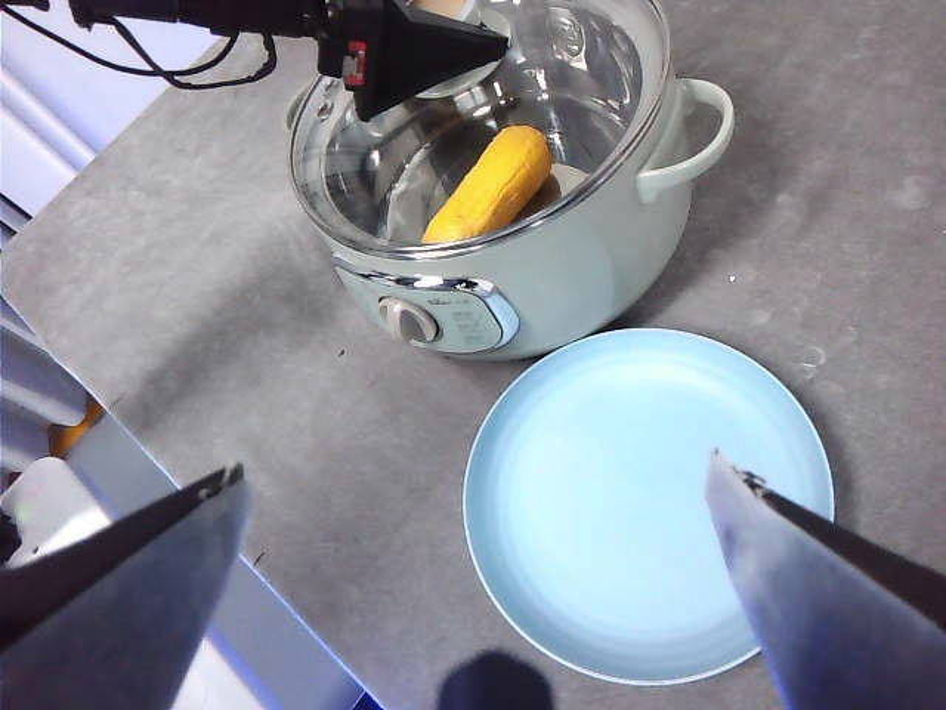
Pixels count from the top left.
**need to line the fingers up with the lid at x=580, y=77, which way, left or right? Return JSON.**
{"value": "right"}

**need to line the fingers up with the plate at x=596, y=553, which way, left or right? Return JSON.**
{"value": "right"}

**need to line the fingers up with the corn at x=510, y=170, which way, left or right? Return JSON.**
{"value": "right"}

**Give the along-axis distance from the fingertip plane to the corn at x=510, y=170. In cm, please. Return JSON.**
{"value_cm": 33.2}

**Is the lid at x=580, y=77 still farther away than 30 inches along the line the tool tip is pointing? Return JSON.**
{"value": false}

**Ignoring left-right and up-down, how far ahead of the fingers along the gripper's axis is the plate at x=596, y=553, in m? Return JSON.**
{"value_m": 0.195}

